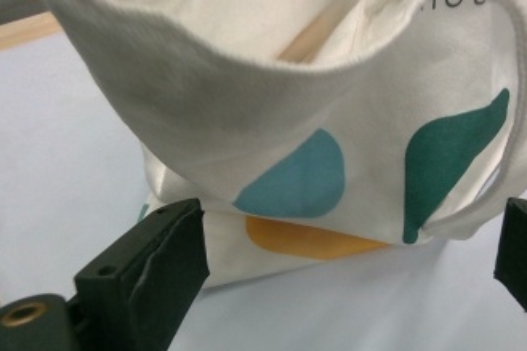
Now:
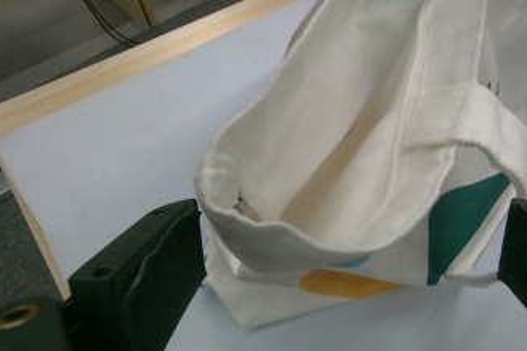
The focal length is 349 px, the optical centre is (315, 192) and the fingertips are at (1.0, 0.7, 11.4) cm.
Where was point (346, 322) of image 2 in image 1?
[311, 287]
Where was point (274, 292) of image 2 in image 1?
[230, 250]
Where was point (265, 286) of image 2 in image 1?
[218, 242]
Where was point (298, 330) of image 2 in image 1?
[256, 295]
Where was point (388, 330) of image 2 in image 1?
[358, 297]
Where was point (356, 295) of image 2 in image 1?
[324, 257]
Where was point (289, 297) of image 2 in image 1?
[247, 255]
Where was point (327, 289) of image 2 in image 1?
[291, 248]
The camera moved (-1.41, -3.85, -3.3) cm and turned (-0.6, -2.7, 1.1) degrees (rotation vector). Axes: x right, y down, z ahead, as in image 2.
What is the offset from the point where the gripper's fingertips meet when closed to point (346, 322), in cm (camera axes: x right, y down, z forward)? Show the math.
Same point in image 1: (311, 287)
Lens distortion: small
Without the rotation = (311, 287) rotated by (0.6, 2.7, -1.1) degrees = (329, 283)
Parallax in y = 283 - 322 = -39 px
Pixels from centre = 283 - 192 = 91 px
Depth = (focal length * move down - pixels from centre * move ahead) / parallax = (349 * (-3.85) - 91 * (-3.3)) / (-39) = (-1343.65 - (-300.3)) / (-39) = -1043.35 / (-39) = 26.8 cm
Right of the camera = (x - centre x) * depth / focal length = (346 - 315) * 26.8 / 349 = 2.4 cm
Down from the camera = (y - centre y) * depth / focal length = (322 - 192) * 26.8 / 349 = 10.0 cm
From the fingertips = (right, down, depth) - fingertips = (2.4, 10.0, 26.8) - (1.0, 0.7, 11.4) = (1.4, 9.3, 15.4) cm
Between the fingers? no
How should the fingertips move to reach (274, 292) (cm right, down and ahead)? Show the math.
Same point in image 1: (230, 250)
Lens distortion: small
Without the rotation = (230, 250) rotated by (0.6, 2.7, -1.1) degrees = (248, 247)
Parallax in y = 247 - 292 = -45 px
Pixels from centre = 247 - 192 = 55 px
Depth = (focal length * move down - pixels from centre * move ahead) / parallax = (349 * (-3.85) - 55 * (-3.3)) / (-45) = (-1343.65 - (-181.5)) / (-45) = -1162.15 / (-45) = 25.8 cm
Right of the camera = (x - centre x) * depth / focal length = (274 - 315) * 25.8 / 349 = -3.0 cm
Down from the camera = (y - centre y) * depth / focal length = (292 - 192) * 25.8 / 349 = 7.4 cm
From the fingertips = (right, down, depth) - fingertips = (-3.0, 7.4, 25.8) - (1.0, 0.7, 11.4) = (-4.0, 6.7, 14.4) cm
Between the fingers? no
